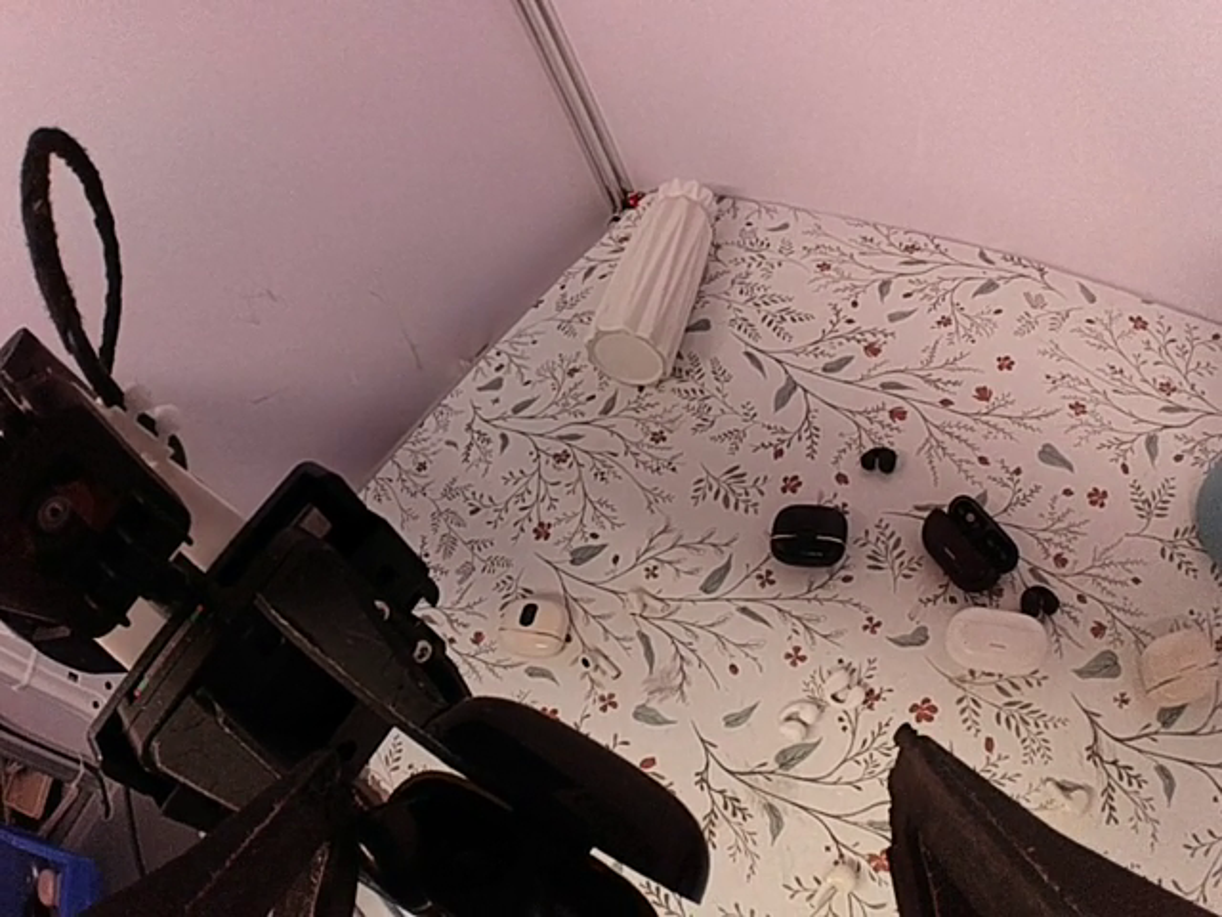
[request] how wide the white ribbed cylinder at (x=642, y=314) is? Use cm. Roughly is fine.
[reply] 8
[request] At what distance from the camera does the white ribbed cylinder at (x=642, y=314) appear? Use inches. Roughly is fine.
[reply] 22
